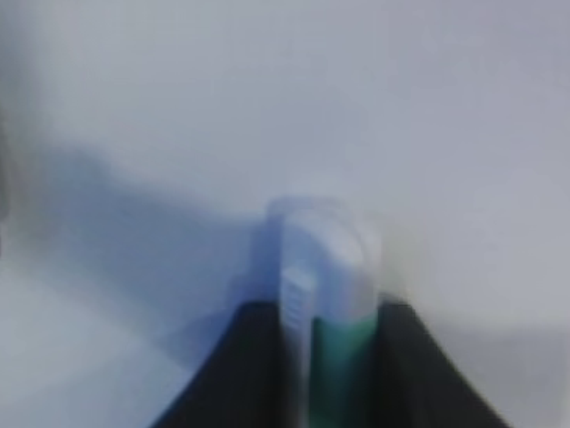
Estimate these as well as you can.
Which has the larger distance to the camera, the surface at (x=545, y=385) or the surface at (x=384, y=39)?
A. the surface at (x=384, y=39) B. the surface at (x=545, y=385)
B. the surface at (x=545, y=385)
Which has the larger distance to the camera, the surface at (x=361, y=85) or the surface at (x=500, y=386)?
A. the surface at (x=500, y=386) B. the surface at (x=361, y=85)
A. the surface at (x=500, y=386)
Estimate how far the surface at (x=361, y=85) lies from the surface at (x=545, y=385) in the physical scene.
A. 57 millimeters B. 93 millimeters C. 35 millimeters
A. 57 millimeters
How far back from the lens is the surface at (x=291, y=321)?
A. 457 millimeters B. 51 millimeters C. 220 millimeters D. 106 millimeters
D. 106 millimeters
From the camera, how far is the surface at (x=363, y=66)?
A. 141 millimeters B. 98 millimeters
B. 98 millimeters
The surface at (x=222, y=189) — depth?
A. 52 millimeters B. 452 millimeters C. 219 millimeters D. 106 millimeters
D. 106 millimeters
Estimate the real-world distance between the surface at (x=363, y=66) and the surface at (x=500, y=386).
A. 33 millimeters B. 56 millimeters
B. 56 millimeters
